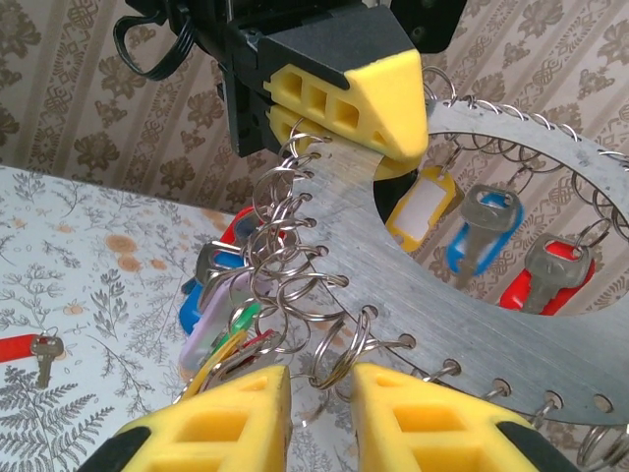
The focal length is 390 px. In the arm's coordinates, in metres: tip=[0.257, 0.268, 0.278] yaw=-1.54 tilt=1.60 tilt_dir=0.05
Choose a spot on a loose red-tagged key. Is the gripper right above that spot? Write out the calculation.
Loose red-tagged key: at (34, 348)
Where the gripper would land: (322, 382)
Offset right in the picture ≈ -0.139 m
Offset up in the picture ≈ 0.197 m
Picture right, in the arm's axes = (cos(yaw), sin(yaw)) = (cos(-1.54), sin(-1.54)) = (0.031, -1.000)
Picture up, in the arm's axes = (-sin(yaw), cos(yaw)) = (1.000, 0.031)
Move = offset right × picture right + offset up × picture up = -0.139 × (0.031, -1.000) + 0.197 × (1.000, 0.031) = (0.193, 0.145) m
Target = tip + move = (0.257, 0.268) + (0.193, 0.145) = (0.450, 0.413) m
Distance to move = √(0.193² + 0.145²) = 0.241 m
Lined up (within 0.02 m)? 0.241 ≥ 0.02, so no
